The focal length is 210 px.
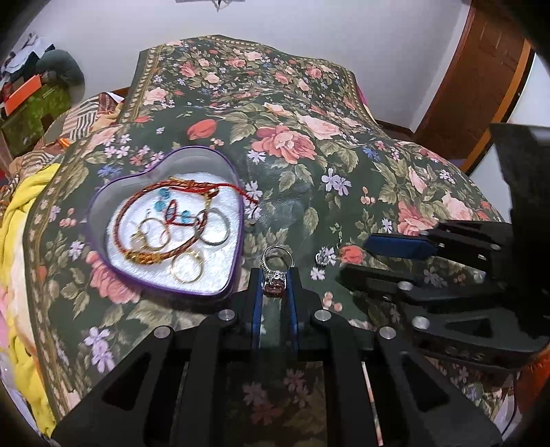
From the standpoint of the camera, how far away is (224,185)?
128 millimetres

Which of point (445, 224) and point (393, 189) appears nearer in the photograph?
point (445, 224)

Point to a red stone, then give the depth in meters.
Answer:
(275, 286), 0.126 meters

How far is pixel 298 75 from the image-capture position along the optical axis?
51.7 cm

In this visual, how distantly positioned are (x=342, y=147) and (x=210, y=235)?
15.8 cm

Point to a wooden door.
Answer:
[474,69]

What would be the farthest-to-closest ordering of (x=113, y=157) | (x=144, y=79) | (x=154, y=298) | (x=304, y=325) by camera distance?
(x=144, y=79) → (x=113, y=157) → (x=154, y=298) → (x=304, y=325)

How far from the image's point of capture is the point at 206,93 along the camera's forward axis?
0.405m

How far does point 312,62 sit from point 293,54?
0.734 meters

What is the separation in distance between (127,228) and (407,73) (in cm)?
214.2

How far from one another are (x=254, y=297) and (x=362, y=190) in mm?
139

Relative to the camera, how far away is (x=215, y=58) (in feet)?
1.473

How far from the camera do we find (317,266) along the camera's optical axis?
14.6 centimetres

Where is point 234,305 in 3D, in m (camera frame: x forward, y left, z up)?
(0.084, 0.018, -0.036)

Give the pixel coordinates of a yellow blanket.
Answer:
[21,224]

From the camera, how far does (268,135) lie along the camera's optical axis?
0.591 ft

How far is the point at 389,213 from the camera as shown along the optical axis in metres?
0.185

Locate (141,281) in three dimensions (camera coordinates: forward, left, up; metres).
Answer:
(0.088, 0.067, -0.030)

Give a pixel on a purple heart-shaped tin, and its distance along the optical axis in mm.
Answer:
(102, 192), 96 mm

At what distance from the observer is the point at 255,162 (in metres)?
0.162

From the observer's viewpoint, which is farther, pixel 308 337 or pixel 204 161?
pixel 204 161
